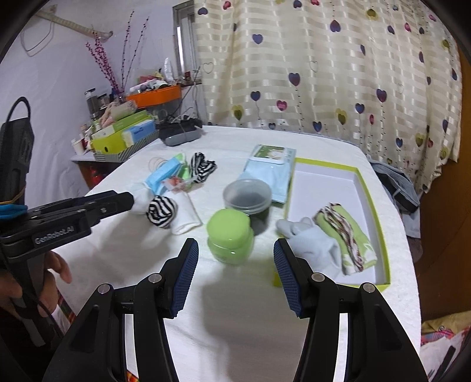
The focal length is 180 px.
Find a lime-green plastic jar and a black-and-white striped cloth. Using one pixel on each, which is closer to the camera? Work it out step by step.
Lime-green plastic jar: pixel (229, 231), depth ≈ 19.9 cm
Black-and-white striped cloth: pixel (161, 214), depth ≈ 26.9 cm
Comparison: 19.9 < 26.9
Closer to the camera: lime-green plastic jar
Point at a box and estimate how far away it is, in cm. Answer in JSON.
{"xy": [143, 129], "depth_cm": 62.1}
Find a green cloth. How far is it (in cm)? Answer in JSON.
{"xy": [367, 252], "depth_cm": 17.3}
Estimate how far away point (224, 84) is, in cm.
66.6
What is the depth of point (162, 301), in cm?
6.4
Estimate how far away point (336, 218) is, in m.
0.214
